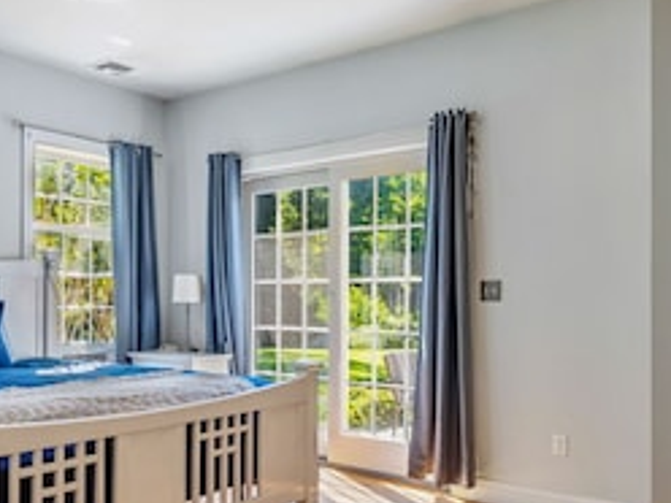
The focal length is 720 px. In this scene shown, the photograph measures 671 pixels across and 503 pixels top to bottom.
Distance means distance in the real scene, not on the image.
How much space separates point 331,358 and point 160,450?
85.1 inches

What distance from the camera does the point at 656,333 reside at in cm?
356

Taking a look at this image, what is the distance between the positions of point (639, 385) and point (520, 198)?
1121mm

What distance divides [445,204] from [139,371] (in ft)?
6.25

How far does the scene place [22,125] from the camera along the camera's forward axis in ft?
14.9

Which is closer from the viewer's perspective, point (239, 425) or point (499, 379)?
point (239, 425)

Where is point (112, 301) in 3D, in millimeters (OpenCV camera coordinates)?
(-1629, 370, 5014)

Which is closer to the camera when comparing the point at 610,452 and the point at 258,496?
the point at 258,496

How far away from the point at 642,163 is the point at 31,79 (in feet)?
12.1

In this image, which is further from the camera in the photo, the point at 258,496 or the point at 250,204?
the point at 250,204

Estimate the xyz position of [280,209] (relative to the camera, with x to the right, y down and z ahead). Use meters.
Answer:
(-0.42, -0.28, 5.03)

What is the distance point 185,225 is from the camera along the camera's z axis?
5.43 m

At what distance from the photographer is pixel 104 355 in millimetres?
4869

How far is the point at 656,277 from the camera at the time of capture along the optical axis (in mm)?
3575

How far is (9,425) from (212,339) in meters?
3.02

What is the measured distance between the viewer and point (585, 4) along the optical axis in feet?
12.6

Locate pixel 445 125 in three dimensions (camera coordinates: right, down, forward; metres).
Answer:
(0.59, -0.69, 4.14)

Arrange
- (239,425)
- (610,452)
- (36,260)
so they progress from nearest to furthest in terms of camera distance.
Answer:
(239,425)
(610,452)
(36,260)

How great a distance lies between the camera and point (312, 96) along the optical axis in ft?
15.9

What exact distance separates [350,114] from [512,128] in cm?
109

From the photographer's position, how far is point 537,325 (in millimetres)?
3888

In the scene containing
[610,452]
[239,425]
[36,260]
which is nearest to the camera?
[239,425]

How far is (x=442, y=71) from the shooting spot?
431cm
